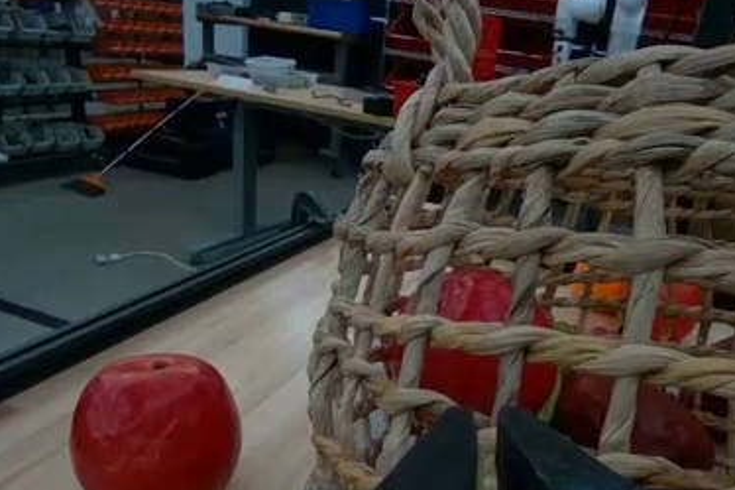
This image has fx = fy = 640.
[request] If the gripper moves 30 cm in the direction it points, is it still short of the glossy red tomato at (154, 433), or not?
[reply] nope
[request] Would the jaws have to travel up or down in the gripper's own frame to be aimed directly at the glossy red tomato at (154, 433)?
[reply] down
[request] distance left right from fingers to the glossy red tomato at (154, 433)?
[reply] left by 14.3 cm
